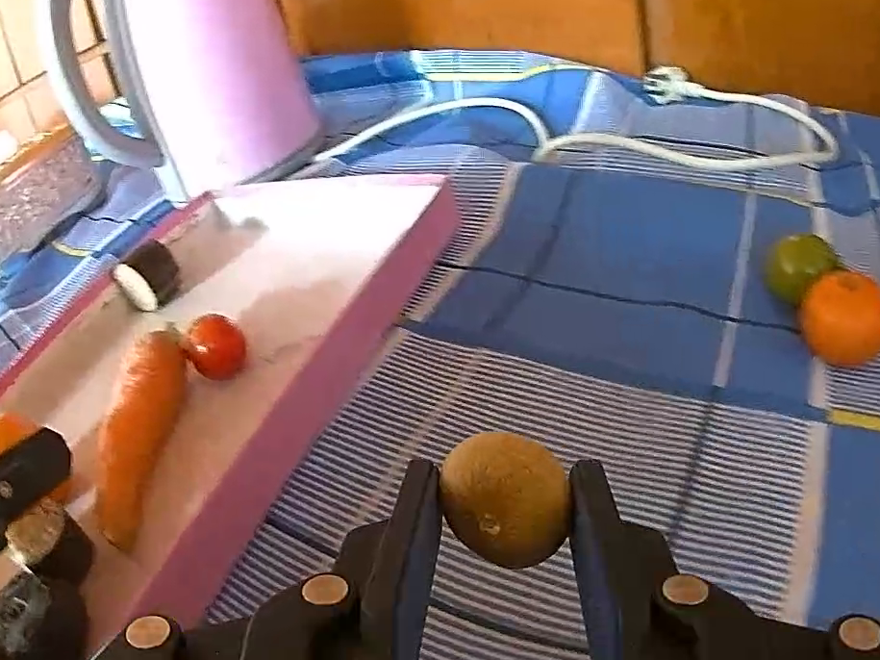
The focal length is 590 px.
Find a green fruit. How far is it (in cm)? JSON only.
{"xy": [801, 257], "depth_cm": 23.0}
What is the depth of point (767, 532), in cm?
16.0
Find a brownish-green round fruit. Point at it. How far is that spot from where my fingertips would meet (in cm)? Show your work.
Where the fingertips would meet: at (508, 480), depth ≈ 12.9 cm
Brownish-green round fruit: at (502, 482), depth ≈ 10.8 cm
Ahead = object depth - fingertip depth = 10.8 - 12.9 = -2.1 cm
Right of the fingertips ≈ -0.1 cm
Down from the fingertips ≈ -0.6 cm
Distance = √(ahead² + right² + down²) = √((-2.1)² + (-0.1)² + (-0.6)²) = 2.2 cm
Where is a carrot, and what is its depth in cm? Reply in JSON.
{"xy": [138, 421], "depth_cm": 19.9}
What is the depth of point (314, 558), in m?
0.170
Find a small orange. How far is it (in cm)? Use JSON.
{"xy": [843, 313], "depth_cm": 19.7}
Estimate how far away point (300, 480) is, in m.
0.196
